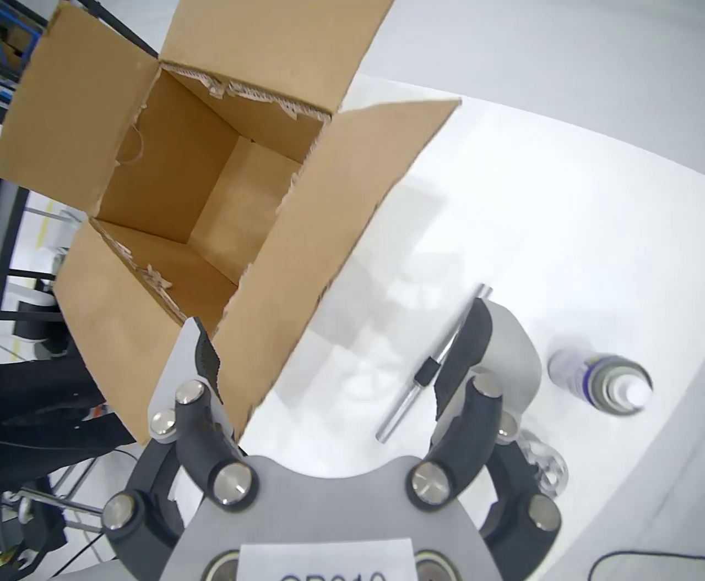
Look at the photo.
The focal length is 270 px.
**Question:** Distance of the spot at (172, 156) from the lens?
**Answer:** 397 mm.

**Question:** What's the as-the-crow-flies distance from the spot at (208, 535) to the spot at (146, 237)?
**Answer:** 467 mm.

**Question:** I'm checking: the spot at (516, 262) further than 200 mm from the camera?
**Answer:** Yes.

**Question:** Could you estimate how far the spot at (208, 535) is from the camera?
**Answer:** 61 mm.

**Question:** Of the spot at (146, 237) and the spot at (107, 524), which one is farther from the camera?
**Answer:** The spot at (146, 237).

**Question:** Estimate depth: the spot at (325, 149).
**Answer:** 208 mm.

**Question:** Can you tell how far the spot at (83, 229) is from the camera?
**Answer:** 355 mm.

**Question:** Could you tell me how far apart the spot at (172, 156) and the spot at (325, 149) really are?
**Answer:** 322 mm.

